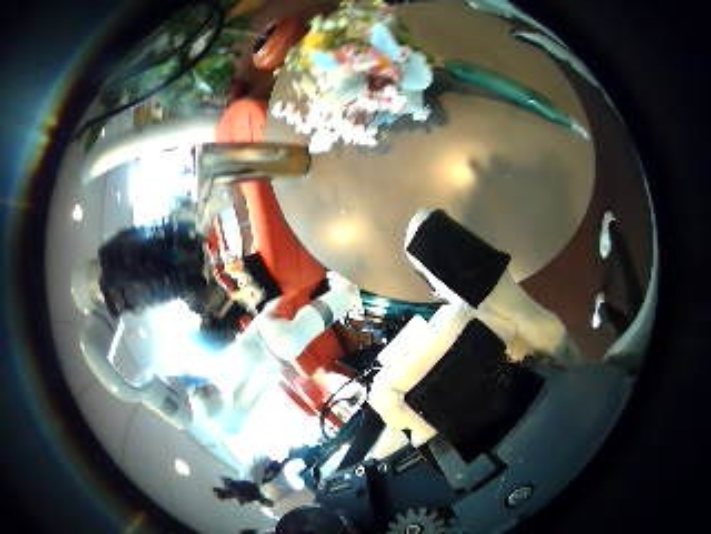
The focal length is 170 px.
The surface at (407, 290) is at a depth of 38.1cm.
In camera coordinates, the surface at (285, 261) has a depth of 113.6cm.
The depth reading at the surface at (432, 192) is 27.5cm.
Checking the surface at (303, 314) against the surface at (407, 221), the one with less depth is the surface at (407, 221).
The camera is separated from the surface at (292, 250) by 116.0cm.
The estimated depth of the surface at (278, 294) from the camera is 110.5cm.
